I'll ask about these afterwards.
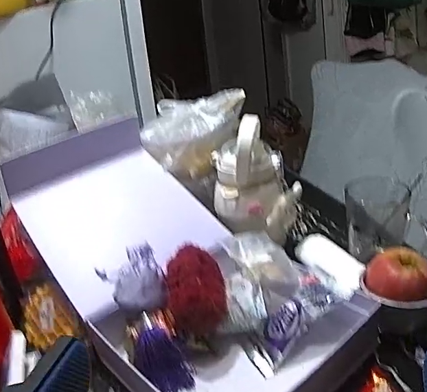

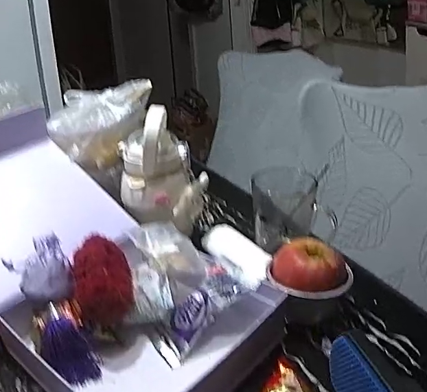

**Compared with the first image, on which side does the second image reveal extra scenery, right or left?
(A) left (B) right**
B

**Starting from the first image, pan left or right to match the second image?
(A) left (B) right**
B

